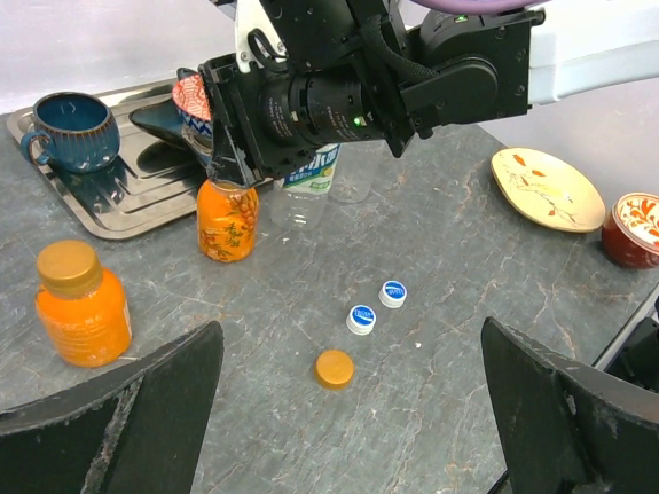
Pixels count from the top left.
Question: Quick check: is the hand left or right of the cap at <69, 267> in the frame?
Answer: right

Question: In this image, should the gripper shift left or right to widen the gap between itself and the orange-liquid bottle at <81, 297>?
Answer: right

